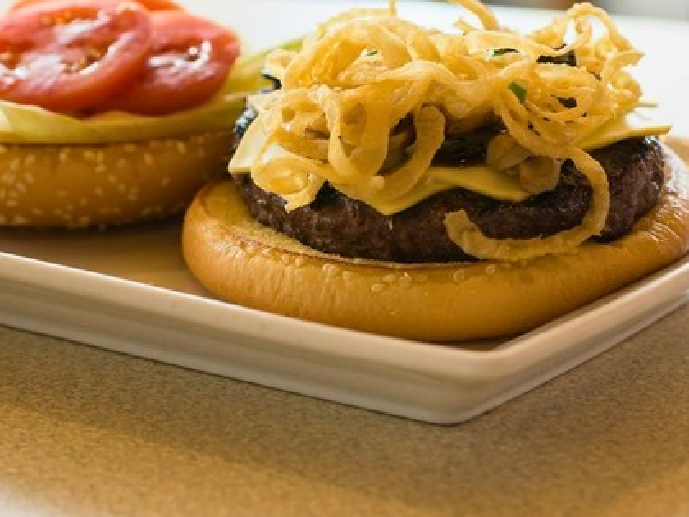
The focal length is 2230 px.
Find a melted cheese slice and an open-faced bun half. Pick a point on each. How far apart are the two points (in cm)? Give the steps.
Melted cheese slice: pixel (456, 174), depth ≈ 52.1 cm
Open-faced bun half: pixel (428, 288), depth ≈ 51.2 cm
Difference in the image plane ≈ 2.7 cm
Depth difference = 52.1 - 51.2 = 0.9 cm
Total distance = √(difference in the image plane² + depth difference²) = √(2.7² + 0.9²) = 2.8 cm
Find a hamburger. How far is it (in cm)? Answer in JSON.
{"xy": [443, 178], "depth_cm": 52.0}
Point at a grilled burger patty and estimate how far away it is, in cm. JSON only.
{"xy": [488, 214], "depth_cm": 51.9}
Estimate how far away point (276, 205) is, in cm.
55.0
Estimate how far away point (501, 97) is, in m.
0.52
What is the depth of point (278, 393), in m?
0.52
